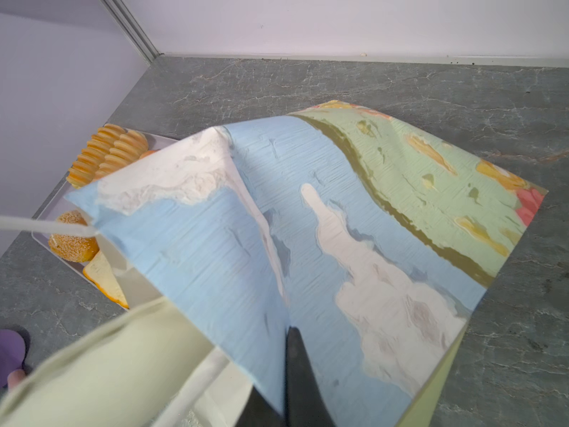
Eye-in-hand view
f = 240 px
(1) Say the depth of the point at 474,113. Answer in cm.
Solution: Its depth is about 33.2 centimetres.
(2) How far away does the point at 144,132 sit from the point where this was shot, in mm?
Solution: The point at 144,132 sits about 517 millimetres away.
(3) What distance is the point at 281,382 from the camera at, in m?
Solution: Estimated at 0.068 metres.
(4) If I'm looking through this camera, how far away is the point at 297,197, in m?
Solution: Somewhere near 0.137 metres.
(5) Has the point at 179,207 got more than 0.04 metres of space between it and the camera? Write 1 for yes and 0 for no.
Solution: 1
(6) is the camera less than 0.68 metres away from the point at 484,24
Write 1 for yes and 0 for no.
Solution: 1
